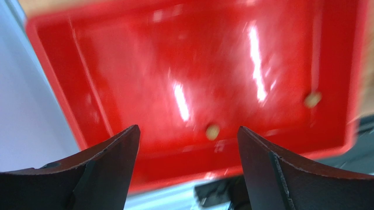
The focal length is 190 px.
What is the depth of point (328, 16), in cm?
29.2
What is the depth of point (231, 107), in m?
0.358
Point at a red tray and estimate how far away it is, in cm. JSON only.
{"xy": [131, 65], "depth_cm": 32.3}
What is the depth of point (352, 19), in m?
0.258
